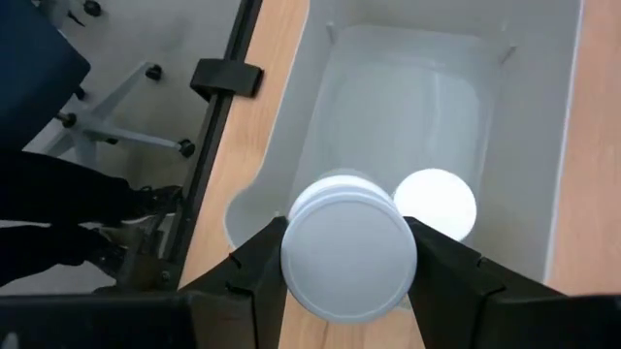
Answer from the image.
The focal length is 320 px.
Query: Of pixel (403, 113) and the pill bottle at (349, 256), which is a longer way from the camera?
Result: pixel (403, 113)
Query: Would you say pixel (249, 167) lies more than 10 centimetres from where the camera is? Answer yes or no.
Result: yes
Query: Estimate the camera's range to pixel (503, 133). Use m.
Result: about 0.202 metres
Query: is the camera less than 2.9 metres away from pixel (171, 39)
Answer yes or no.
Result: yes
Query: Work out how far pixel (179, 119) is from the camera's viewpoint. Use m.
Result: about 1.163 metres
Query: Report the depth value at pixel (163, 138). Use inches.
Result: about 45.4 inches
